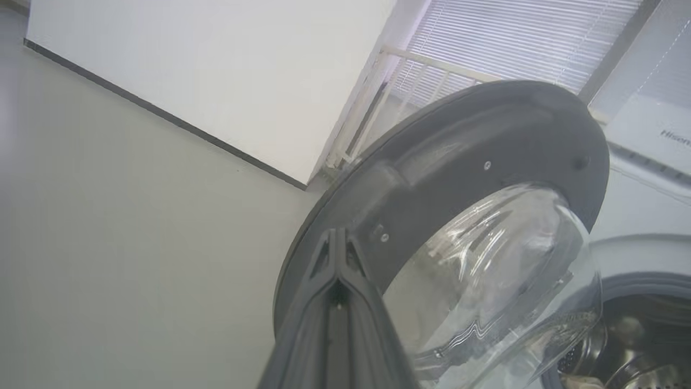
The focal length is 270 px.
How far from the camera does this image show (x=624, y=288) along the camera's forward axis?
1.253 ft

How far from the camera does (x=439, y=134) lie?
0.182m

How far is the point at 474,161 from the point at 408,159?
51 millimetres

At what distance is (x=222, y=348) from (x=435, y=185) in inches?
24.22

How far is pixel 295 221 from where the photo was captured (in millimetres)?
1184

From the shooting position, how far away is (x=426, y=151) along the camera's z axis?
0.180 m

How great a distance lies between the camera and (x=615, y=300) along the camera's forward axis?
1.321ft

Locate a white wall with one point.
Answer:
(216,69)

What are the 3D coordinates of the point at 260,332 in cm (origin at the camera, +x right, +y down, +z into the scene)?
(-20.7, 35.8, 64.1)

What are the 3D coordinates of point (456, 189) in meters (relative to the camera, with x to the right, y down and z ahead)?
(0.082, 0.001, 0.190)

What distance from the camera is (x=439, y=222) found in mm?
194

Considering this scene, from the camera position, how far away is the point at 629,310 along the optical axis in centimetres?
39.9

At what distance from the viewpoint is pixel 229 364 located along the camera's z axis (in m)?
0.536
